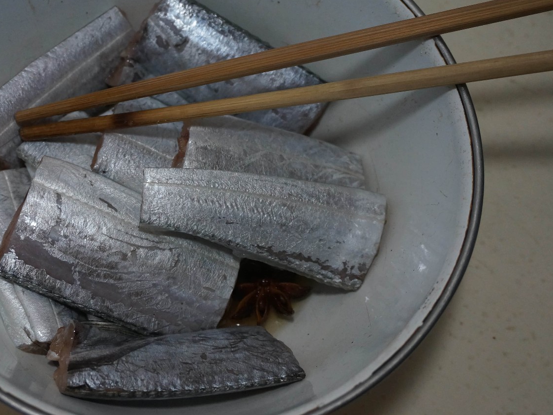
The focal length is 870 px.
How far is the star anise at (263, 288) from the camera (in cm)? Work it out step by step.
Edge pixels: (238, 274), (308, 294)
Real span ≈ 2.8 cm
Span in the image = √((308 - 238)² + (294 - 274)²) = 73 px
Depth = focal length · real span / span in the image = 870 · 2.8 / 73 = 33.4 cm
